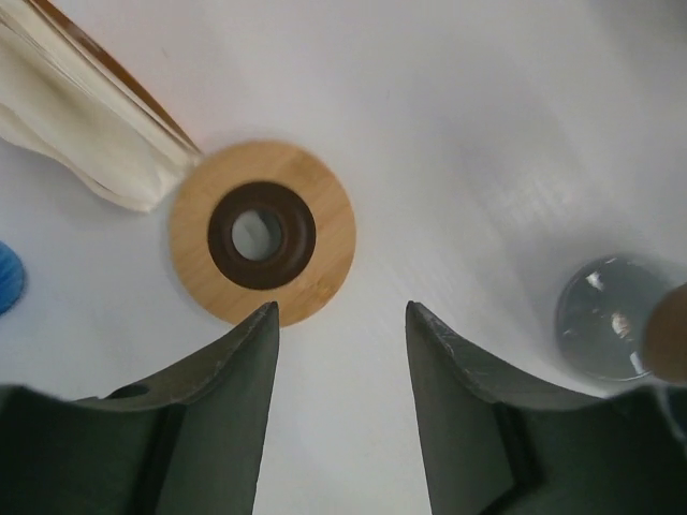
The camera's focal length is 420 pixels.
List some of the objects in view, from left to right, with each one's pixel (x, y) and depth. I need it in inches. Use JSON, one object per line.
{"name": "blue round object", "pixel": [12, 270], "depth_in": 10.9}
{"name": "dark brown ring", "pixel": [298, 238], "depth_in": 10.2}
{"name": "round wooden coaster", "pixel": [313, 260], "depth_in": 10.4}

